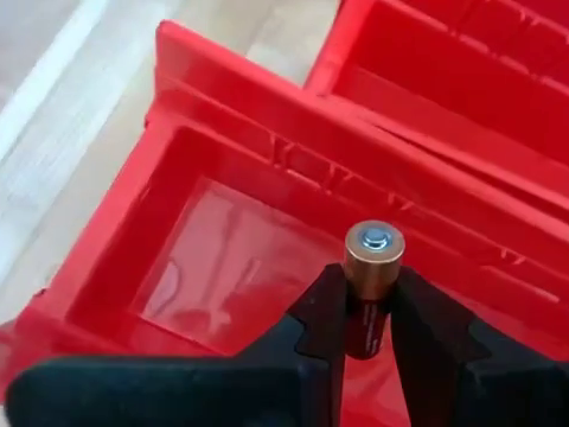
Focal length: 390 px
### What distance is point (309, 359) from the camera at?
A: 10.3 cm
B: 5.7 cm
B

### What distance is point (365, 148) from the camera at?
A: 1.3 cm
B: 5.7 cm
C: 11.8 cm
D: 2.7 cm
C

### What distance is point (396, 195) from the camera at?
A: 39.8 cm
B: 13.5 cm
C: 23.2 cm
B

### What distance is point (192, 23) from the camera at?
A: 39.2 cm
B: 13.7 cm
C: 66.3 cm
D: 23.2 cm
D

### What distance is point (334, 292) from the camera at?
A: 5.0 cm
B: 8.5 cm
B

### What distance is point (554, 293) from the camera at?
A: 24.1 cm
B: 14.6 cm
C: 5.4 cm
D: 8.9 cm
B

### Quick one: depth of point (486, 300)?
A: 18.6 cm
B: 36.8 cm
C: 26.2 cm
A

